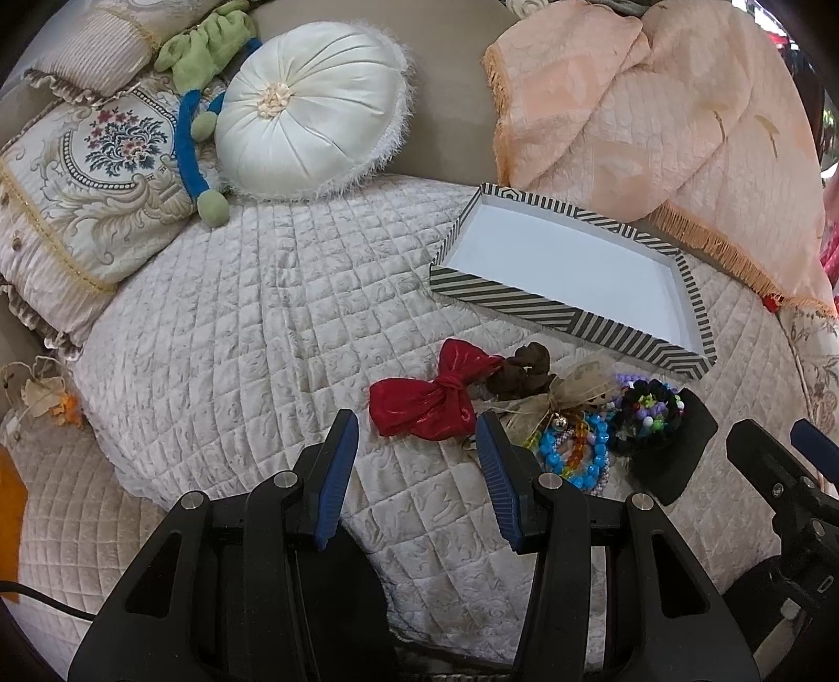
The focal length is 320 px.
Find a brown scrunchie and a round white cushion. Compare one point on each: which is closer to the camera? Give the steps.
Brown scrunchie: pixel (523, 375), depth ≈ 22.6 cm
Round white cushion: pixel (313, 114), depth ≈ 39.2 cm
Comparison: 22.6 < 39.2
Closer: brown scrunchie
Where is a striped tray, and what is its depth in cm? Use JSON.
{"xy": [447, 280], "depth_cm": 31.2}
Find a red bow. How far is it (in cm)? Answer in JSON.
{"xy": [435, 411], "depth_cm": 22.5}
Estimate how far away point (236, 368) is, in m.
0.27
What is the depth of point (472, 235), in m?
0.40
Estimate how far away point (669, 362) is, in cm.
25.9
